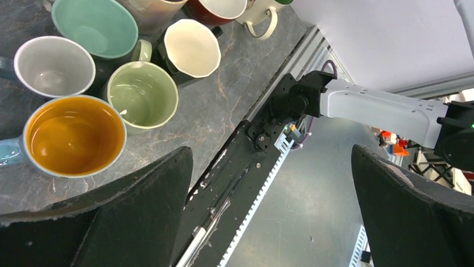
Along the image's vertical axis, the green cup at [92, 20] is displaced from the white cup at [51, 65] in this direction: up.
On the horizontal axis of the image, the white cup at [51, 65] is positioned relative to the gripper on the left.
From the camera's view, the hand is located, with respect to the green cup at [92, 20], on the right.
